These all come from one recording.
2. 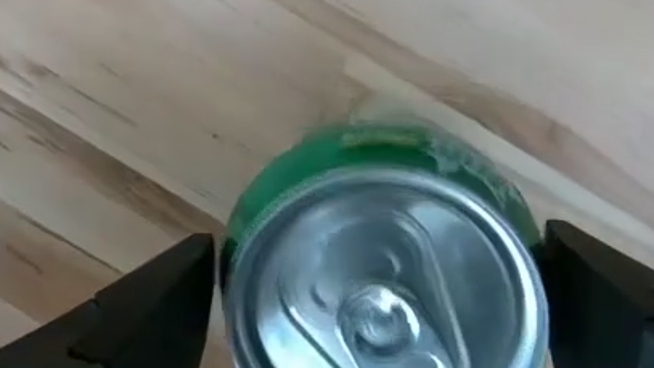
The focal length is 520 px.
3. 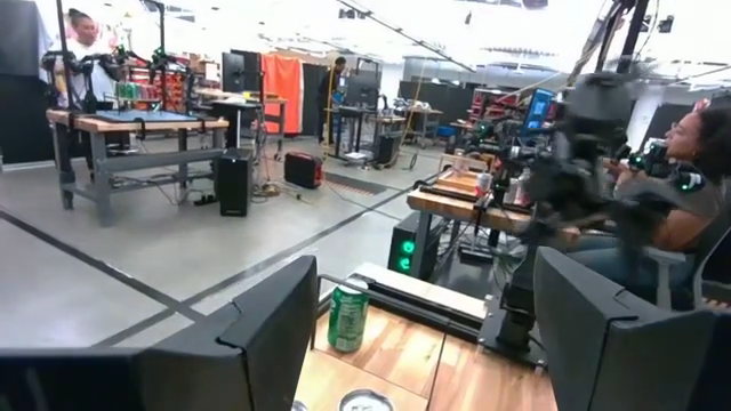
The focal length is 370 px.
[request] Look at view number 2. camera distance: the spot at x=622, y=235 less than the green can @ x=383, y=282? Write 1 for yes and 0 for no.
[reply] 0
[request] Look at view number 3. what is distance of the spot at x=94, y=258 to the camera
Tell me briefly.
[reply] Around 2.461 m.
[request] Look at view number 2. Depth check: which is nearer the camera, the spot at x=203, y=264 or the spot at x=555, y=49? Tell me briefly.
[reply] It's the spot at x=203, y=264.
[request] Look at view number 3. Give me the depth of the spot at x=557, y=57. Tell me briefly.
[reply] That's 4.620 m.
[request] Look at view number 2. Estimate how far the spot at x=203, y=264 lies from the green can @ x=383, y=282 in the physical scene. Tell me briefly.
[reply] 0.032 m
